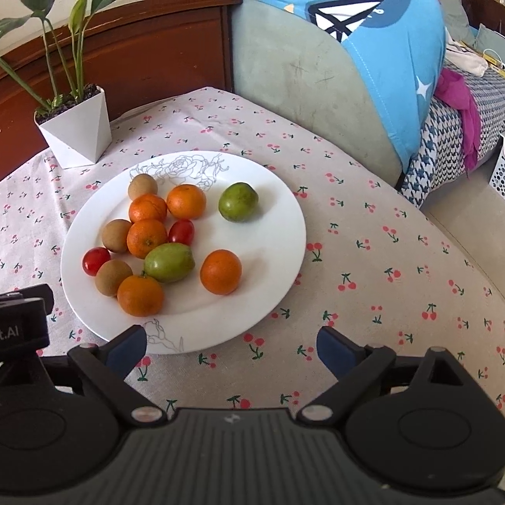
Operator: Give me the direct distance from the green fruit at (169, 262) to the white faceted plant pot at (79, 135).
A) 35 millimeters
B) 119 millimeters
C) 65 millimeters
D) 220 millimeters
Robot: D) 220 millimeters
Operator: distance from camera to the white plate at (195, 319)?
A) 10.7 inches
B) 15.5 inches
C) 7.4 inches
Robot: C) 7.4 inches
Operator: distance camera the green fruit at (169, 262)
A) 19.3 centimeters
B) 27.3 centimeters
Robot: A) 19.3 centimeters
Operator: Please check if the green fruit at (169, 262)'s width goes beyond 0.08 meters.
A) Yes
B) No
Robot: B) No
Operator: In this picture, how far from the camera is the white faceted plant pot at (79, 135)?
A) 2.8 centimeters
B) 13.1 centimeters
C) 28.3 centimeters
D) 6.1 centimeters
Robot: C) 28.3 centimeters
